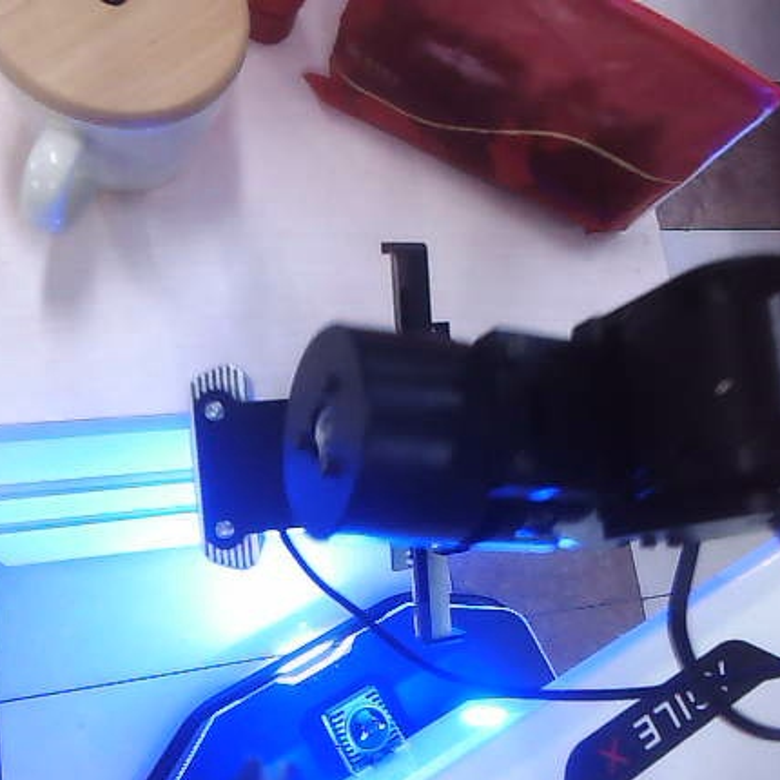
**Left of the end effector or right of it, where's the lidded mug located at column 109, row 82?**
left

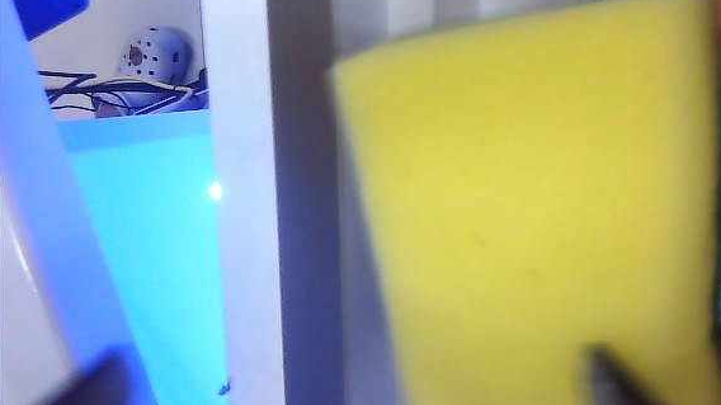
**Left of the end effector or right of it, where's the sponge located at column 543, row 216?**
right

